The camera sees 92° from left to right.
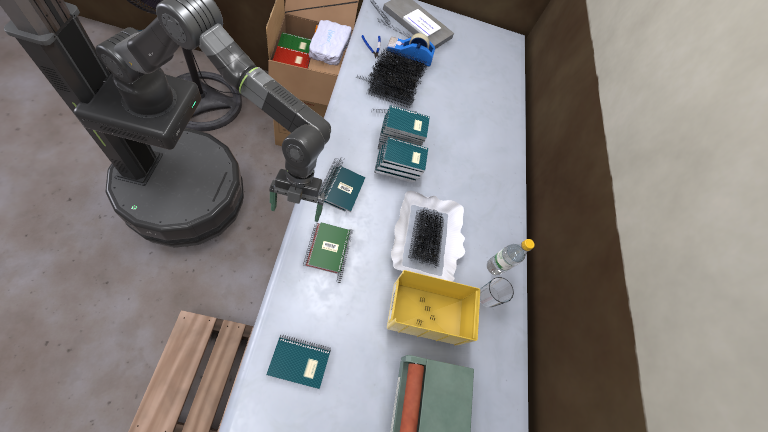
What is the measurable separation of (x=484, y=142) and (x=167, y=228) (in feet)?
4.546

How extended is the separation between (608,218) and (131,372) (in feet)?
6.100

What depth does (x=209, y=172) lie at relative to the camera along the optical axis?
1747mm

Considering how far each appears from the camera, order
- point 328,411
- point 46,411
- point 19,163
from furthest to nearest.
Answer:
point 19,163, point 46,411, point 328,411

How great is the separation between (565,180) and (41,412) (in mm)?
2123

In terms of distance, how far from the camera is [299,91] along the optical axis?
1.741 meters

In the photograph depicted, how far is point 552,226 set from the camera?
1238 millimetres

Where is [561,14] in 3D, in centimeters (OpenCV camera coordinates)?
(75.5, -85.7, 158.1)

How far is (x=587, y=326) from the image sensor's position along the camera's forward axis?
0.962 meters

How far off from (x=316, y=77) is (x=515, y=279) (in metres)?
1.205

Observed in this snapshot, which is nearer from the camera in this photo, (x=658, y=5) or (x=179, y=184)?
(x=658, y=5)

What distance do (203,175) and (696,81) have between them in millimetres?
1788

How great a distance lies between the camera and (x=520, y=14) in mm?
1815

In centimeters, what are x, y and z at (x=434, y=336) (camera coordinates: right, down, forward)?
(14.4, 34.4, 106.1)

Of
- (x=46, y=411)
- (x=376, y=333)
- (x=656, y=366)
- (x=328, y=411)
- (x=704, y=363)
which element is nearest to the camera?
(x=704, y=363)

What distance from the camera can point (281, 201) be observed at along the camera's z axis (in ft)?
6.671

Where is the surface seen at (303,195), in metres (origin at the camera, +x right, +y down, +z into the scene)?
(-0.204, -0.052, 0.944)

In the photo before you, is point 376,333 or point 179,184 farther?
point 179,184

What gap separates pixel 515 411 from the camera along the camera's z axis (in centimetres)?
107.2

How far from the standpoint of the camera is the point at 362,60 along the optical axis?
1.564 meters

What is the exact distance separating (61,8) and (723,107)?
163.3 cm

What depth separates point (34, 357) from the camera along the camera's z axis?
1.504 meters
